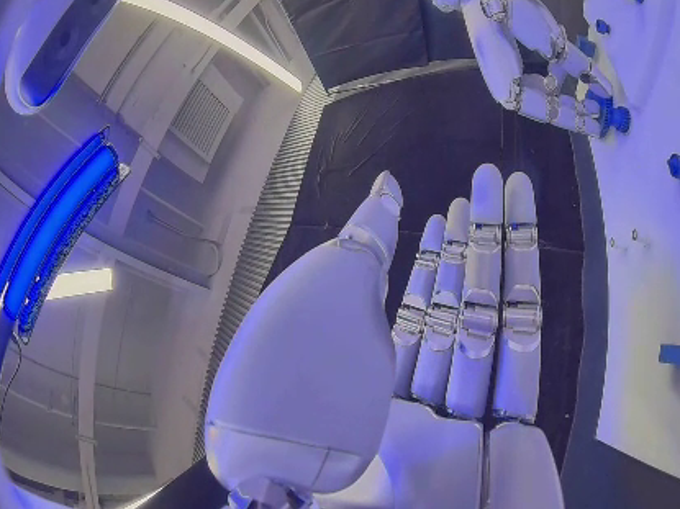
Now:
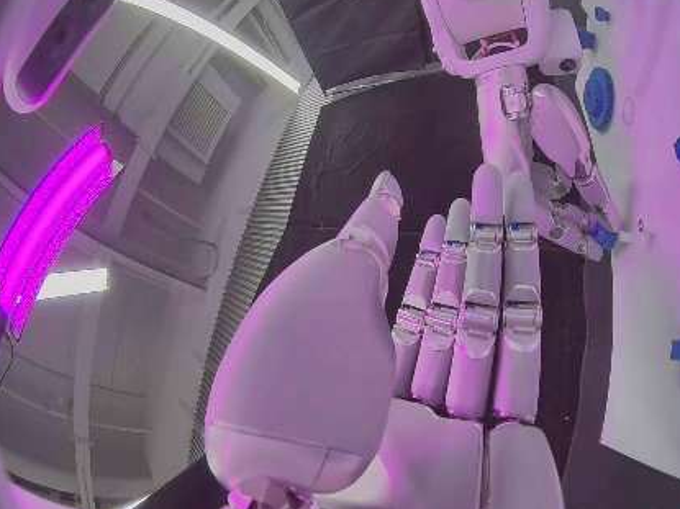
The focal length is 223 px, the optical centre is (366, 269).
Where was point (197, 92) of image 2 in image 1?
[199, 91]
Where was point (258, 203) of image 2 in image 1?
[261, 202]
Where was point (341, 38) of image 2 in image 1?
[344, 38]
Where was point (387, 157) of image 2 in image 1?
[390, 157]
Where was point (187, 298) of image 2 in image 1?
[191, 297]
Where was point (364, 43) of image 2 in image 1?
[366, 42]
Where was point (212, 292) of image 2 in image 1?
[216, 290]
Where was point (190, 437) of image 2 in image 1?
[195, 435]
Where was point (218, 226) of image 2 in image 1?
[222, 225]
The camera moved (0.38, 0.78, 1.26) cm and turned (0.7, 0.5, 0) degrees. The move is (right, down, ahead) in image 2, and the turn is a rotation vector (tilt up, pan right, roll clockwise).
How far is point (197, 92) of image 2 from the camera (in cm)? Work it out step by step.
In image 1: (199, 91)
Lens distortion: too large to triangulate
Estimated depth ≈ 136.1 cm
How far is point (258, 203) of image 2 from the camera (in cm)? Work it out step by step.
In image 1: (261, 202)
Lens distortion: too large to triangulate
Estimated depth ≈ 142.2 cm
